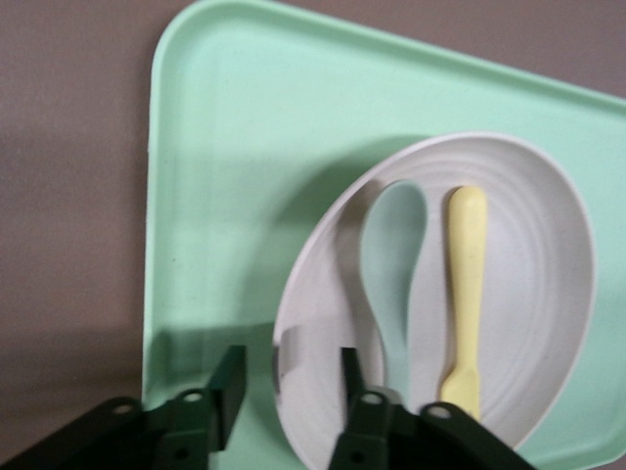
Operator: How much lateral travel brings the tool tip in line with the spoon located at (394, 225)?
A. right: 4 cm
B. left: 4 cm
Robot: A.
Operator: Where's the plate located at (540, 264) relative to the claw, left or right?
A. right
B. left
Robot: A.
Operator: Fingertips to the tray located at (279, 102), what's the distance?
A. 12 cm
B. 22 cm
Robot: A.
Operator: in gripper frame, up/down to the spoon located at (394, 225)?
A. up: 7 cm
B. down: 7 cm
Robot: A.
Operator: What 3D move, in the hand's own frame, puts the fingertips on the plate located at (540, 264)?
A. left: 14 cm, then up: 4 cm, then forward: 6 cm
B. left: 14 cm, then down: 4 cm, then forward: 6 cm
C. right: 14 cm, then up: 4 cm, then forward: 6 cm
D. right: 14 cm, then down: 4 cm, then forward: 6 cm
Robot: C.
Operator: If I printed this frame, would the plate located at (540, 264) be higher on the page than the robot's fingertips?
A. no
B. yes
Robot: B.
